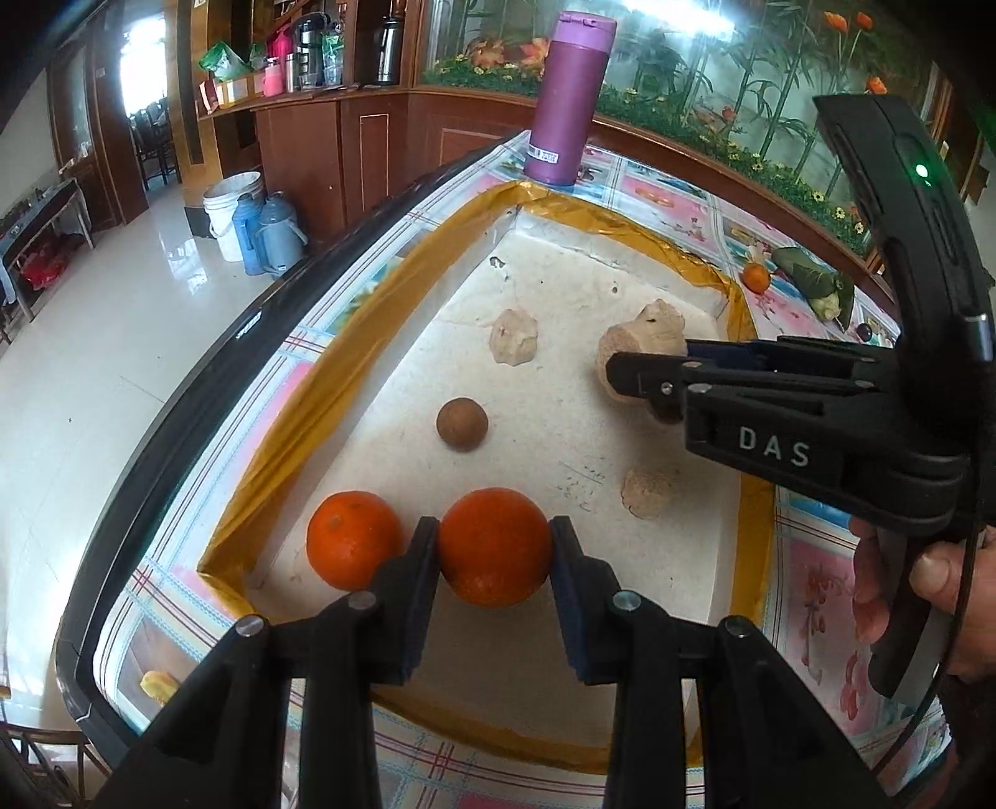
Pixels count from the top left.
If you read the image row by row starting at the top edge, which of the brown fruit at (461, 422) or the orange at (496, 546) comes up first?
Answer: The brown fruit.
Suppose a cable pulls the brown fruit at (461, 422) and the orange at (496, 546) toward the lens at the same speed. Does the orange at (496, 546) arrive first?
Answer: Yes.
